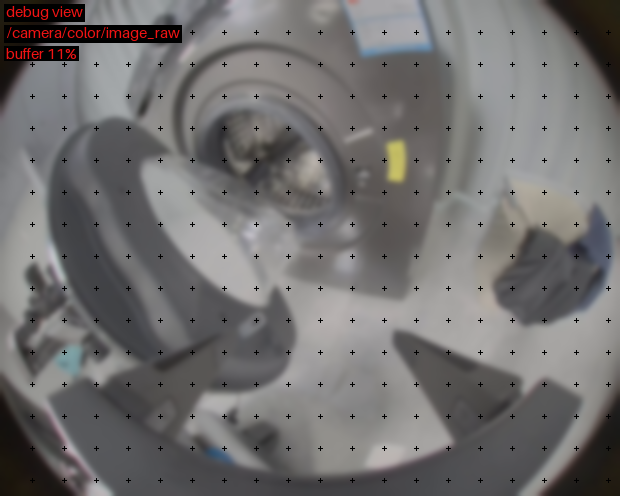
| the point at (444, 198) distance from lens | 64.5cm |
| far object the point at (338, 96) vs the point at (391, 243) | The point at (391, 243) |
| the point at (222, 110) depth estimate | 19.7cm |
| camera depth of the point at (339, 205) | 28.3cm |
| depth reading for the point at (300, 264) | 55.4cm |
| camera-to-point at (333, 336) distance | 52.4cm |
